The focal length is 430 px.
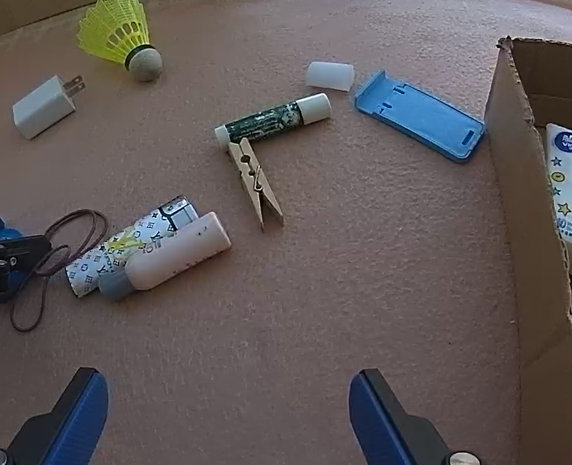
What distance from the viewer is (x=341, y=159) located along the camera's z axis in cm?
24.3

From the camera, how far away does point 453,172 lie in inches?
9.03

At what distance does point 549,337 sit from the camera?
0.138 meters

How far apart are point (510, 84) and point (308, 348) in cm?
16.0

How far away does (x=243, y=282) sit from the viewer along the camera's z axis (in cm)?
21.4

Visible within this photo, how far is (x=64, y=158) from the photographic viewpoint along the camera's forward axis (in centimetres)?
28.0

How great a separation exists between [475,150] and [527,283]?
0.312 ft

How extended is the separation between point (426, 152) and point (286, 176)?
3.27 inches

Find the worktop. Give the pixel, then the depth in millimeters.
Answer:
[295,337], 197 millimeters

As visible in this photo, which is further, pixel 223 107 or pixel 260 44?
pixel 260 44

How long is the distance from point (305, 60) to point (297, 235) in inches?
5.55

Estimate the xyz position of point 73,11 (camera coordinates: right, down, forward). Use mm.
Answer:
(-235, -264, 408)

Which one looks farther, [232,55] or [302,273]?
[232,55]

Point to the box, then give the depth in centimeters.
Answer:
(528, 226), 17.0 centimeters

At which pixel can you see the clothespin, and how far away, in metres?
[256,187], 0.226 metres

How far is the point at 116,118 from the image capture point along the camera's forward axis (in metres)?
0.291

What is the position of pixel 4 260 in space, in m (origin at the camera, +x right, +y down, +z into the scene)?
(-0.147, 0.013, 0.191)

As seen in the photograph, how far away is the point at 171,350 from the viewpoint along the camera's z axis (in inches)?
7.90

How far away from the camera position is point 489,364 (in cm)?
17.8

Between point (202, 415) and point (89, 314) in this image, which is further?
point (89, 314)
